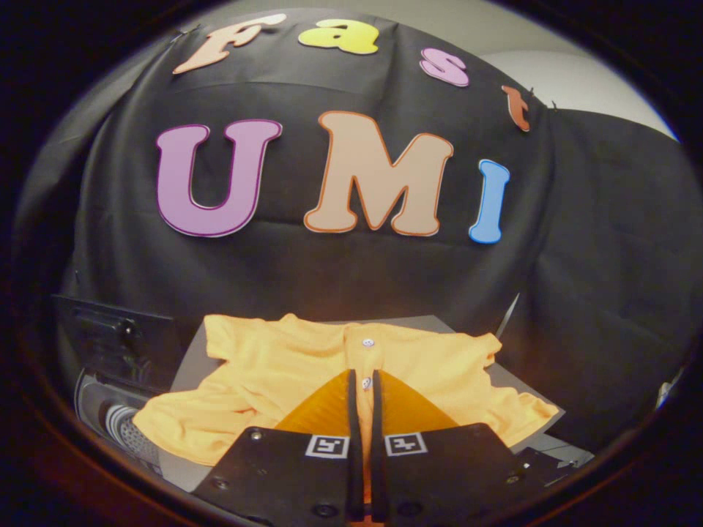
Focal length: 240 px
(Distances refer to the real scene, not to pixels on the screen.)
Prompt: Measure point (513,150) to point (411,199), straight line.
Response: roughly 438 mm

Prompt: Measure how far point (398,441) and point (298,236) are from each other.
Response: roughly 475 mm

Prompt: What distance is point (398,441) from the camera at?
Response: roughly 57 mm

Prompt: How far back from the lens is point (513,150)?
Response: roughly 539 mm

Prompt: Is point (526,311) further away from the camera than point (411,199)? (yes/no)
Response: yes

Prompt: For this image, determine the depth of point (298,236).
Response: roughly 496 mm

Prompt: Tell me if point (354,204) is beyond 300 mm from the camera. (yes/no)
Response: yes

